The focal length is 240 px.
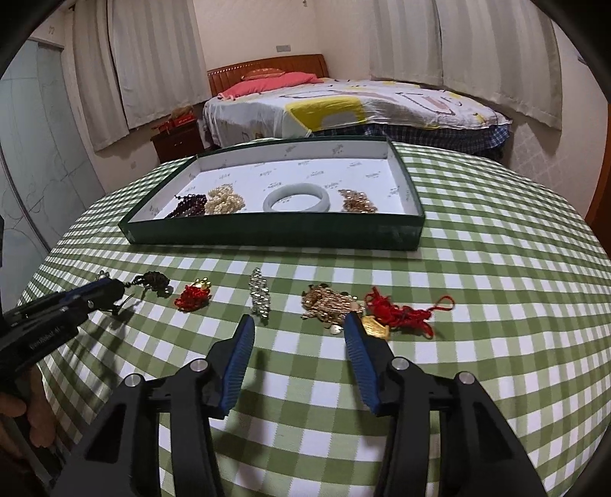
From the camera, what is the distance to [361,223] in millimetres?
167

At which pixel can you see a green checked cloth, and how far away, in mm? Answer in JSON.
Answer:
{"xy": [477, 268], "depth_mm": 153}

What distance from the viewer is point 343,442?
9.1 centimetres

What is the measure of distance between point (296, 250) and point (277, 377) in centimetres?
10.6

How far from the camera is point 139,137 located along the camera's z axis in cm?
176.5

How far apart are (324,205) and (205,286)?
0.134 m

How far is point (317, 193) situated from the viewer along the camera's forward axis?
0.250m

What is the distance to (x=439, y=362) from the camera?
111 millimetres

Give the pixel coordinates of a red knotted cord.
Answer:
(399,312)

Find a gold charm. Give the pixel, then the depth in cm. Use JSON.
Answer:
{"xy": [376, 328], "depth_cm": 13.2}

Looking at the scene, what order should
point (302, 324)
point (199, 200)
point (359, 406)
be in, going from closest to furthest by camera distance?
point (359, 406) → point (302, 324) → point (199, 200)

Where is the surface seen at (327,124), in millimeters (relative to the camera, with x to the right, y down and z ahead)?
(76, -354, 522)

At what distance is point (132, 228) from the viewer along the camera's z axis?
22.4 cm

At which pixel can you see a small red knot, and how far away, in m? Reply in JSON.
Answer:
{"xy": [193, 299], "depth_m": 0.164}

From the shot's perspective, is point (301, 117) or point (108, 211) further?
point (301, 117)

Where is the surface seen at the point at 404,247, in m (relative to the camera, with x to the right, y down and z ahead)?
(0.087, -0.012, 0.177)

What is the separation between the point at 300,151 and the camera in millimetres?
337

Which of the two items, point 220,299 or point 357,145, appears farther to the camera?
point 357,145

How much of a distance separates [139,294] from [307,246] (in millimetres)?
167

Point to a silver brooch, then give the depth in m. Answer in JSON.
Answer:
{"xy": [260, 294], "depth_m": 0.161}

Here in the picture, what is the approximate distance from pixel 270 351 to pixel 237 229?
0.358 feet

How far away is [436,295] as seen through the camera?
0.145m
